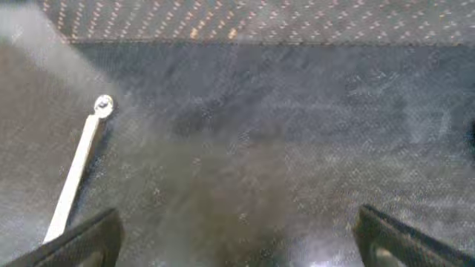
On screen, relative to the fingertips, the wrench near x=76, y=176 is higher.
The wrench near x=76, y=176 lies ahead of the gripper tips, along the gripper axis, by 127 mm.
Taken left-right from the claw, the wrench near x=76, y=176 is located 175 mm to the left.
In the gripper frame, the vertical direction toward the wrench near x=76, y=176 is down.
